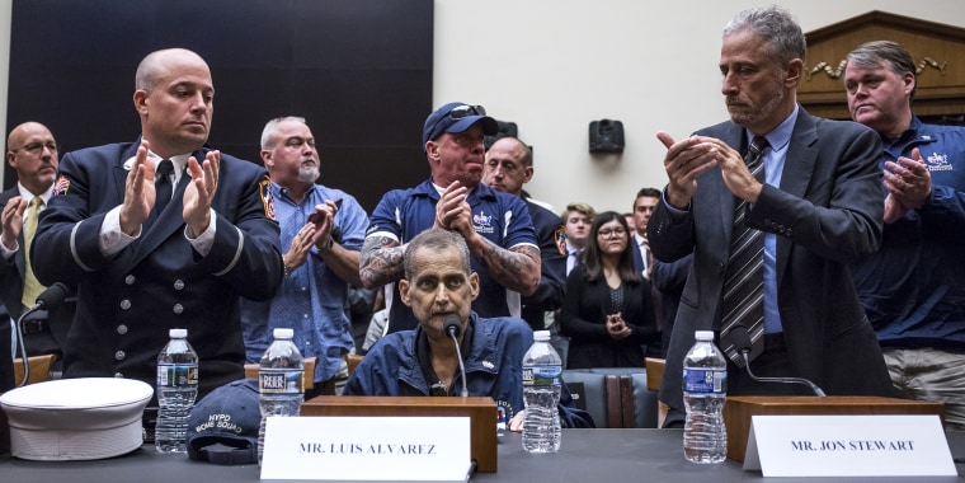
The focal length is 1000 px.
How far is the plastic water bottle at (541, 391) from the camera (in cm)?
211.7
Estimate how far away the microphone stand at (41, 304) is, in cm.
236.7
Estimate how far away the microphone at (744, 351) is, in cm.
220.3
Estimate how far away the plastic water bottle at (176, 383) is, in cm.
204.7
